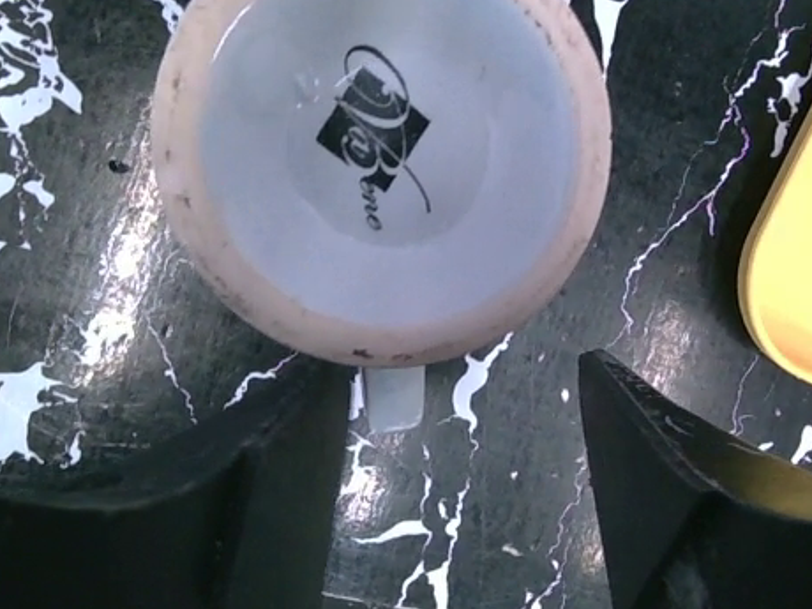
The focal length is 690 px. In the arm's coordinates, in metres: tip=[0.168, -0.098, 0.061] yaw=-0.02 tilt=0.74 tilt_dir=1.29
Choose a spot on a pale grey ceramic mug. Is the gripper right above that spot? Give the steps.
Pale grey ceramic mug: at (382, 124)
Spot straight below the gripper: (428, 314)
Error right in the picture ≈ -0.022 m
Error up in the picture ≈ 0.049 m
Picture right, in the arm's axes = (cos(yaw), sin(yaw)) = (cos(-0.02), sin(-0.02)) = (1.000, -0.020)
Picture up, in the arm's axes = (-sin(yaw), cos(yaw)) = (0.020, 1.000)
Move = error right × picture right + error up × picture up = -0.022 × (1.000, -0.020) + 0.049 × (0.020, 1.000) = (-0.021, 0.049) m
New position = tip + move = (0.168, -0.098) + (-0.021, 0.049) = (0.147, -0.049) m
Distance to move = √((-0.021)² + 0.049²) = 0.053 m
Lined up (within 0.02 m)? 0.053 ≥ 0.02, so no
